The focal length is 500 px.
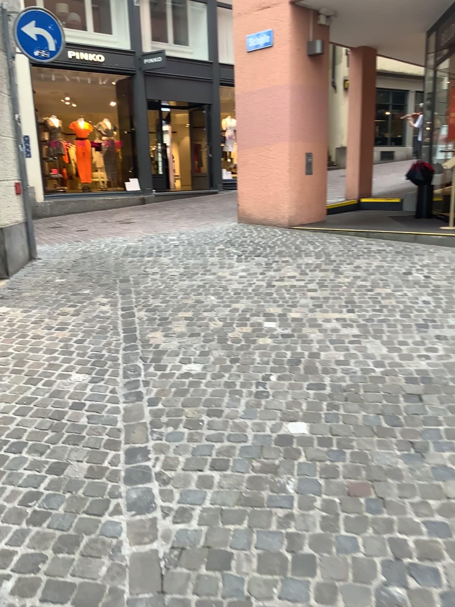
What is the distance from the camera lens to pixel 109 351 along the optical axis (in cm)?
347

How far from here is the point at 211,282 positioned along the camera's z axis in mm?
4832

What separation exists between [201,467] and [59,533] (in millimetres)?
646

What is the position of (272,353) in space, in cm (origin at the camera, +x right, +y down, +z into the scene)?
(30, 37, 333)

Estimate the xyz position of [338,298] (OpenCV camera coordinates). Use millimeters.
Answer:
(942, 16, 4223)

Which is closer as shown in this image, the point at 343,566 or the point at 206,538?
the point at 343,566

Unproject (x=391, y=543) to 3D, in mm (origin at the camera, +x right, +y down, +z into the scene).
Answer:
(586, 876, 1793)

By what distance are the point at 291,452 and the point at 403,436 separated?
1.78ft

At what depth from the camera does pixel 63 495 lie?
2.10m

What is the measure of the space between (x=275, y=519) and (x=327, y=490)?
0.26m

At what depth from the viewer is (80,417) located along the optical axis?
2666 millimetres

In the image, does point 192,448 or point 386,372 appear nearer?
point 192,448

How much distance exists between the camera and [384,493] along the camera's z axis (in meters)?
2.03

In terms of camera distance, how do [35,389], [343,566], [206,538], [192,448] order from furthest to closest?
1. [35,389]
2. [192,448]
3. [206,538]
4. [343,566]

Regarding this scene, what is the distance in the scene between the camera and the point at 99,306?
432 cm

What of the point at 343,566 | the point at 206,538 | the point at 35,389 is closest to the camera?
the point at 343,566

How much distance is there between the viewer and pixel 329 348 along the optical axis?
3344 millimetres

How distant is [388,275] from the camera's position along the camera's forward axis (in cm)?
477

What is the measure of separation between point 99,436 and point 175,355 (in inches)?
37.7

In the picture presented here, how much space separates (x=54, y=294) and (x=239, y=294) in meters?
1.69

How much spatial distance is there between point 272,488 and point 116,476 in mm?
690

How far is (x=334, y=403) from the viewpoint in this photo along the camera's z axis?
2.70 metres
